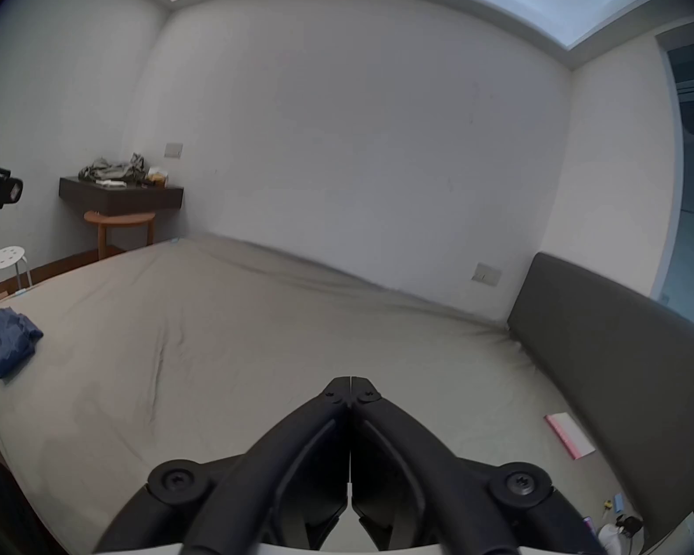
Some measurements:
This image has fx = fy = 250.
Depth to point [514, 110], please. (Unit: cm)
Point [514, 110] sits about 100.6 cm away.
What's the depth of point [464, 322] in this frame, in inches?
47.9 in from the camera.
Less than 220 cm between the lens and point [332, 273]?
yes
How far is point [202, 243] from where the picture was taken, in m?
I'd say 1.224 m.
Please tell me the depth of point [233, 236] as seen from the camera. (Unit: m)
1.441 m.
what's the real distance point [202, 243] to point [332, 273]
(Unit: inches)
It's about 29.7 in.
